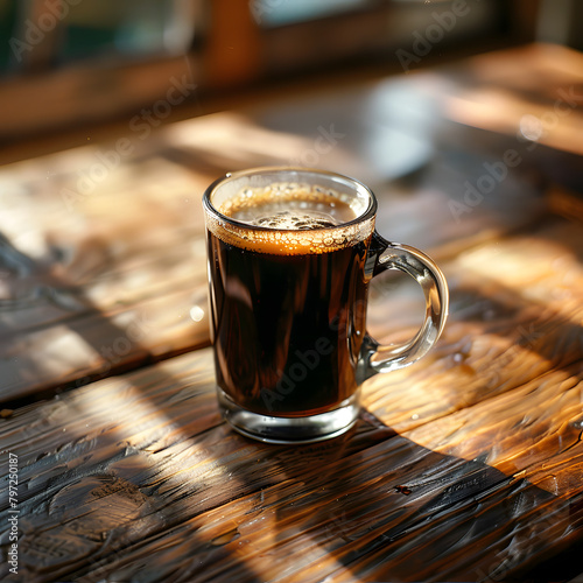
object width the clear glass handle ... 1.6 in.
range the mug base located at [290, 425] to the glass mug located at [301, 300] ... 2.3 in.
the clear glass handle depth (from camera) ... 19.9 in.
